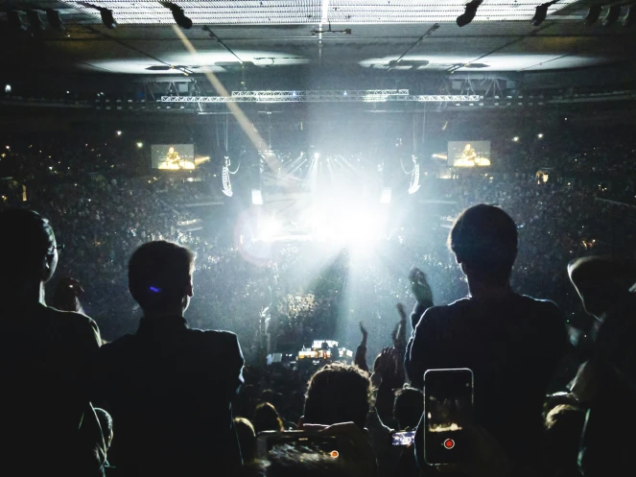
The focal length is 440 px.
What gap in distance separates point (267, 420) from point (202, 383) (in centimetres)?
92

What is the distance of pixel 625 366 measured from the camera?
50.8 inches

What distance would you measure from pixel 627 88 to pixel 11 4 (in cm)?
1113

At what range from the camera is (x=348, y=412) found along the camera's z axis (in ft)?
4.40

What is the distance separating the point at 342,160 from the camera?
16302 mm

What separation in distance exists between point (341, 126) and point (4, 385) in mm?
8944

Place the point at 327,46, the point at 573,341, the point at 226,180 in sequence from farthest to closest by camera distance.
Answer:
1. the point at 226,180
2. the point at 327,46
3. the point at 573,341

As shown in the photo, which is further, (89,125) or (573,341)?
(89,125)

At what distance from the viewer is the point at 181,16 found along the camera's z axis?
3529mm

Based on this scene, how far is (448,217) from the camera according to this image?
15741 millimetres

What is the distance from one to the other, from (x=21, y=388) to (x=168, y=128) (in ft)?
35.0

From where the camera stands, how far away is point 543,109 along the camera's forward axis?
29.0 feet

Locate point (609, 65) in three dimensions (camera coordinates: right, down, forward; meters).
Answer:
(4.84, -2.86, 7.25)

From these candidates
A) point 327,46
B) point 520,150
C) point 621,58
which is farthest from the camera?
point 520,150

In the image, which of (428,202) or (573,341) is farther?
(428,202)

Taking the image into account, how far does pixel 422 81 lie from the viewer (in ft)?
25.3

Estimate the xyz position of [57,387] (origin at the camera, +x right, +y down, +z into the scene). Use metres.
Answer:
(-0.75, 0.43, 1.27)

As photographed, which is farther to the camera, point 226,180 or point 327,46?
point 226,180

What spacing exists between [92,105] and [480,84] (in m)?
7.57

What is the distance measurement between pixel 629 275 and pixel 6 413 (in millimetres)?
1850

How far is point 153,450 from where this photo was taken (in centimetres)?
126

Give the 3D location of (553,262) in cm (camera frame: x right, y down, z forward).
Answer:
(549, 56, 1023)

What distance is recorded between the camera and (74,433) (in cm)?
132
